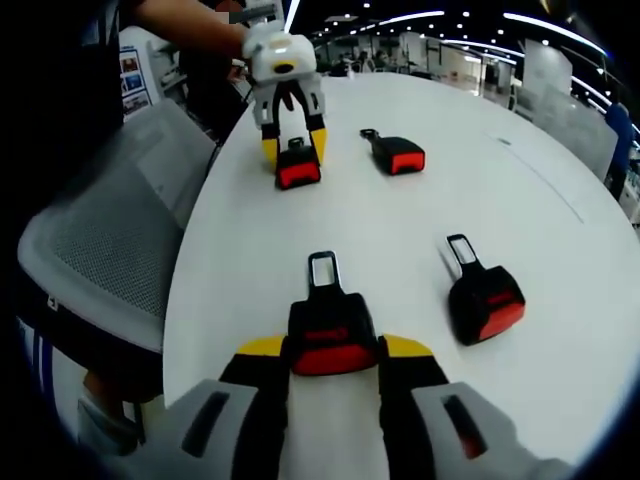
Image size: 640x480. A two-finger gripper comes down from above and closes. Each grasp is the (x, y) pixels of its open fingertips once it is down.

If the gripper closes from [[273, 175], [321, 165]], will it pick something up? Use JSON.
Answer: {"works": true}

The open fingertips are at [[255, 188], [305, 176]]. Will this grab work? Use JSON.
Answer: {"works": false, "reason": "finger_hits_object"}

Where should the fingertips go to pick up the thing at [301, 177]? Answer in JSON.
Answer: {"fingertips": [[271, 176], [323, 164]]}

